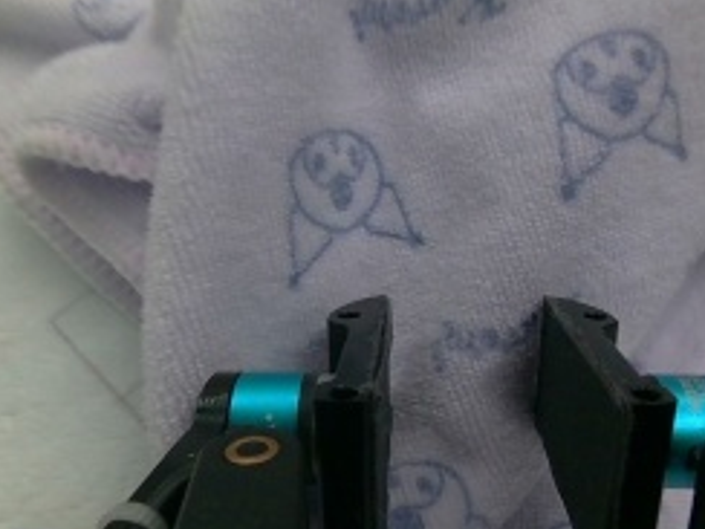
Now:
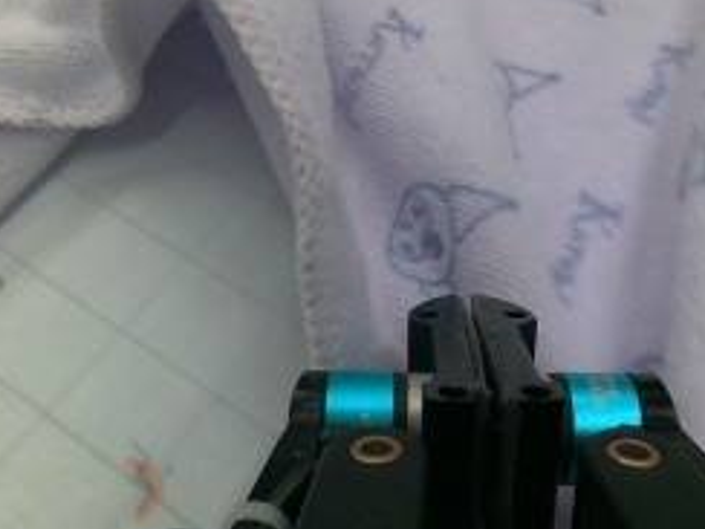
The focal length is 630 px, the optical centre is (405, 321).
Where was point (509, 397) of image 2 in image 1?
on the gripper
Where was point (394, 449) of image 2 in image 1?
on the gripper
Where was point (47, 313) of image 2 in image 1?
hidden
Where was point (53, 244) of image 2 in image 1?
hidden
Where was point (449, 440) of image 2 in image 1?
on the gripper
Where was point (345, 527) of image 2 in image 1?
on the gripper
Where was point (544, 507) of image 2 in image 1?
on the gripper
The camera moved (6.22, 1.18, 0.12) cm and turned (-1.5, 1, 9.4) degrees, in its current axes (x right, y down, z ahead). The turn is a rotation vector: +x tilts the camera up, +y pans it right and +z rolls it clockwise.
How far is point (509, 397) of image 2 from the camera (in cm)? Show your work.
In image 1: it moves with the camera, so can't triangulate
Estimated depth ≈ 8.0 cm
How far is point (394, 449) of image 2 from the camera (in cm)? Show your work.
In image 1: it moves with the camera, so can't triangulate
Estimated depth ≈ 7.3 cm
